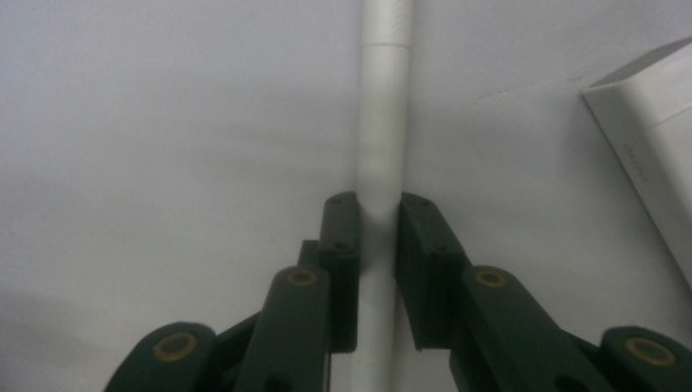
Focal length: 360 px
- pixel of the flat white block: (645,147)
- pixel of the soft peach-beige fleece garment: can't see any soft peach-beige fleece garment
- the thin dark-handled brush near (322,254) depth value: thin dark-handled brush not found
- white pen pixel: (384,98)
